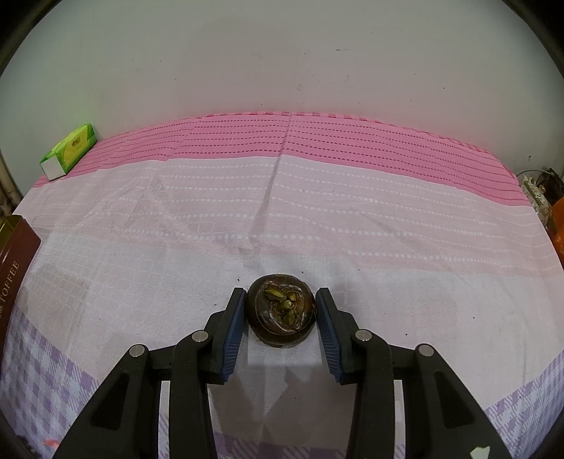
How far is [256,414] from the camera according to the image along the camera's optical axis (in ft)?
0.269

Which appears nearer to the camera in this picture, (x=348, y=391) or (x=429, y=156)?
(x=348, y=391)

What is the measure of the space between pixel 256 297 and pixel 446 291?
0.135 meters

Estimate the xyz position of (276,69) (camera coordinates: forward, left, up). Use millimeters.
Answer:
(258, 6, 260)

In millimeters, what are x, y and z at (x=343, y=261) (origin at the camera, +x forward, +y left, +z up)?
(141, -42, -14)

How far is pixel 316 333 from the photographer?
109mm

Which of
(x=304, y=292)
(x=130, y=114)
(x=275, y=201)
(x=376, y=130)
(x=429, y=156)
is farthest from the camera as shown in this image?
(x=130, y=114)

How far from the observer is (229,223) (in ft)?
0.530

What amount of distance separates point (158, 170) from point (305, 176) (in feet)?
0.561

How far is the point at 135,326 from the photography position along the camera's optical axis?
0.355 feet

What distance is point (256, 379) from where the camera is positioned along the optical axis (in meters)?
0.094

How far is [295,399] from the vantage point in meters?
0.087

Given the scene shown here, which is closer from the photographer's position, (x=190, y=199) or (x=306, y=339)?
(x=306, y=339)

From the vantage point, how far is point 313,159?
0.726 feet

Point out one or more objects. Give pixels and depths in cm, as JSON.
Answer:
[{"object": "greenish calyx", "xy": [281, 313], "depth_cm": 9.4}]

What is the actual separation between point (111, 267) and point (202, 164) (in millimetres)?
147

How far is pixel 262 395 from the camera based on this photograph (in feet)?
0.290

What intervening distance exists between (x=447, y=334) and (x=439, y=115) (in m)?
0.364
